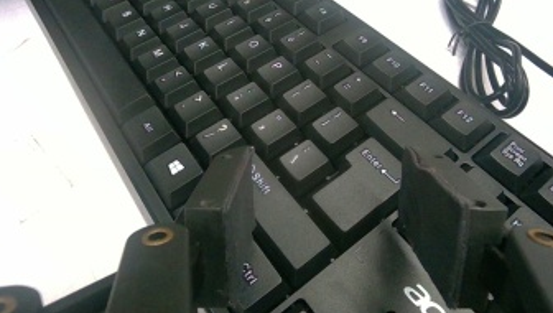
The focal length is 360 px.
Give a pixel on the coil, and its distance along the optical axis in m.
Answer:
(483, 32), 0.173 m

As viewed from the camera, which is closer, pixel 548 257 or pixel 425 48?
pixel 548 257

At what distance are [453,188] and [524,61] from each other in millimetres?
151

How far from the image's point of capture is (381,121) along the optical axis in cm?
13.5

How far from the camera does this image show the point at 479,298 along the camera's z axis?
0.07 metres

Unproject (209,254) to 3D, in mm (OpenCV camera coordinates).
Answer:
(-13, 20, 74)

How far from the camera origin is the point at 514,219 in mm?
110

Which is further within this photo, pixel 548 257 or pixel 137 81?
pixel 137 81

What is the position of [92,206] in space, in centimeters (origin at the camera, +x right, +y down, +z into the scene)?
(-7.4, 2.0, 14.8)

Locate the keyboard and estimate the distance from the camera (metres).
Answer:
[260,48], 0.162 metres

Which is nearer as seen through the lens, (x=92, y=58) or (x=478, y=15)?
(x=92, y=58)

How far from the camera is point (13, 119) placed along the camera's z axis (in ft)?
0.58

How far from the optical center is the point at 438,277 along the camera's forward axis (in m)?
0.08

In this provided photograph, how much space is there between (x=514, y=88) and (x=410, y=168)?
3.51 inches

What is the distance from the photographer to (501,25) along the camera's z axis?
19.7 centimetres

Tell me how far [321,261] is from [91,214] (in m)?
0.10

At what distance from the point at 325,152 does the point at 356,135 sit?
0.01 m

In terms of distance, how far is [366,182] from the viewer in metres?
0.12

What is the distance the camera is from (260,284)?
108mm
